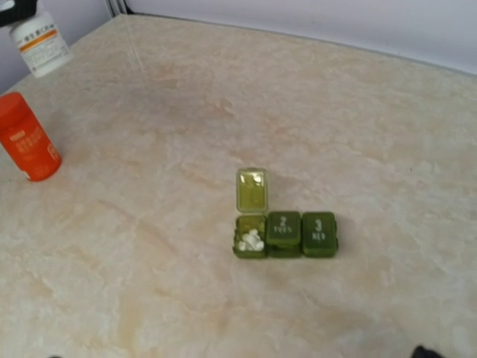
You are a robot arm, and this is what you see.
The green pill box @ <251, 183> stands 0.046 m high.
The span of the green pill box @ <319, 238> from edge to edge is 0.028 m.
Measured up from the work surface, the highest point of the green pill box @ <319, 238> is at 0.026 m.
